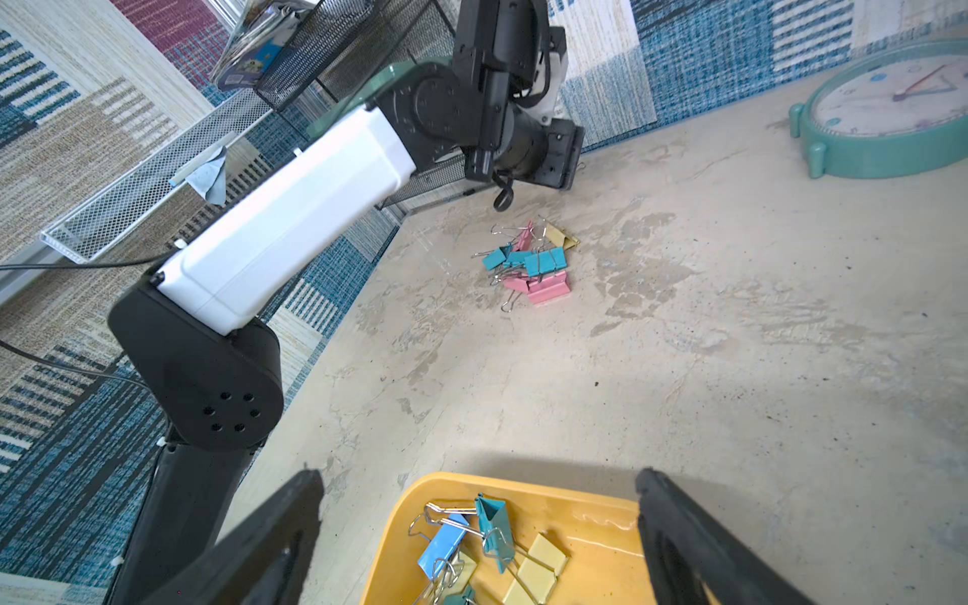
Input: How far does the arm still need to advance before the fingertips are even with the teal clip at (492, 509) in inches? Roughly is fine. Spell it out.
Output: Five inches.
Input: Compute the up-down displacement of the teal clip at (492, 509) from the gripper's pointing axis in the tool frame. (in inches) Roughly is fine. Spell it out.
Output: Down: seven inches.
